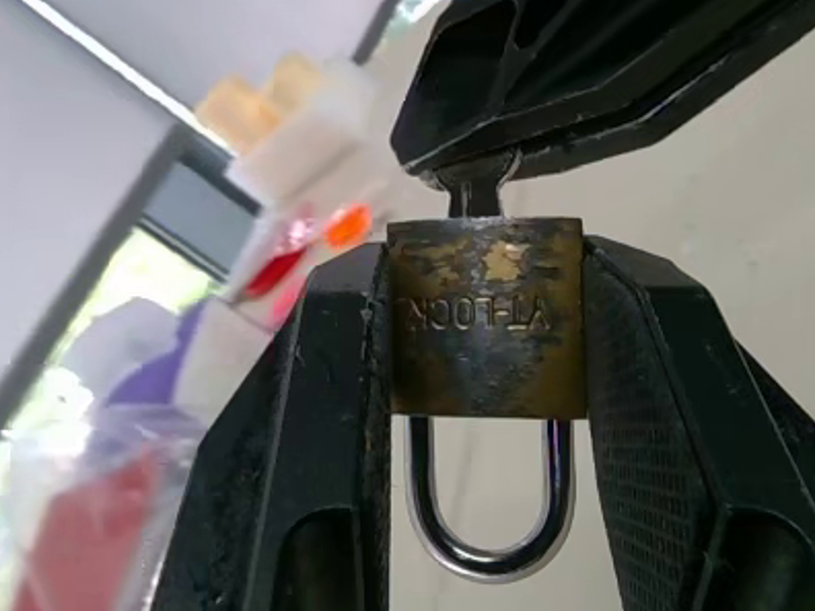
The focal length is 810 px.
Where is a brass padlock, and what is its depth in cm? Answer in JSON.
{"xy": [484, 286], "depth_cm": 9.5}
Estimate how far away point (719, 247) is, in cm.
25.8
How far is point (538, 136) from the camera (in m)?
0.099
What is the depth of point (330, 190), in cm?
62.6
